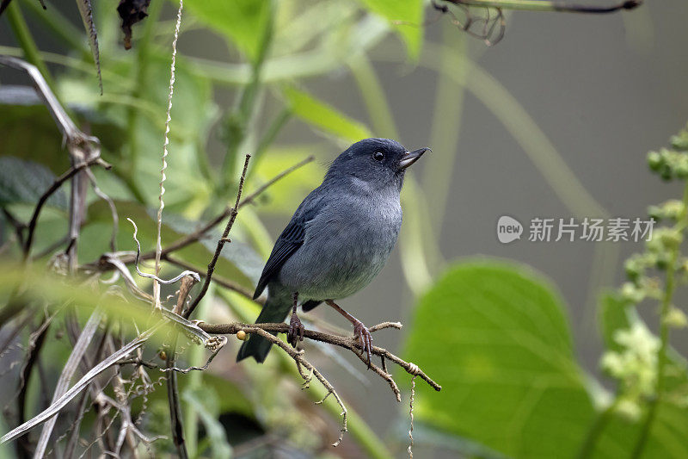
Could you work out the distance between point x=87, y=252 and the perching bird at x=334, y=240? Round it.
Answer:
The distance is about 10 inches.
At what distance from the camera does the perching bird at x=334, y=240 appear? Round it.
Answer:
Looks like 18 inches.
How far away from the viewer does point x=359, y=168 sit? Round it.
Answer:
Around 19 inches.
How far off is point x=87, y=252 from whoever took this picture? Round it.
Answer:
25 inches or so.
